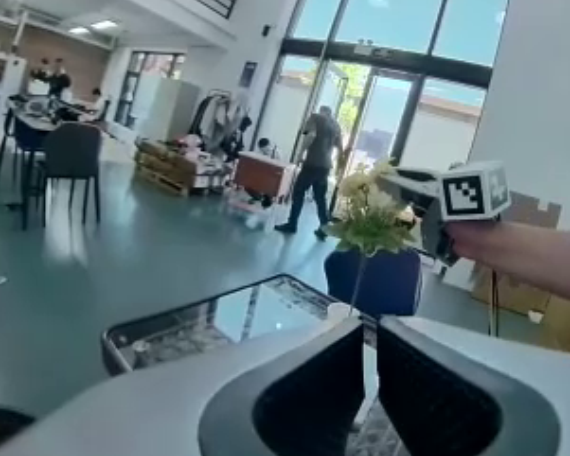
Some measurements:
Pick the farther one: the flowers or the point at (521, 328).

The point at (521, 328) is farther.

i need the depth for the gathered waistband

I don't see any gathered waistband in this image.

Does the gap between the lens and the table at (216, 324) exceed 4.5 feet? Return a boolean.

False

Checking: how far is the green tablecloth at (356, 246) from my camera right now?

I can't tell, because I don't see any green tablecloth.

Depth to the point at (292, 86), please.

That's 14.9 feet.

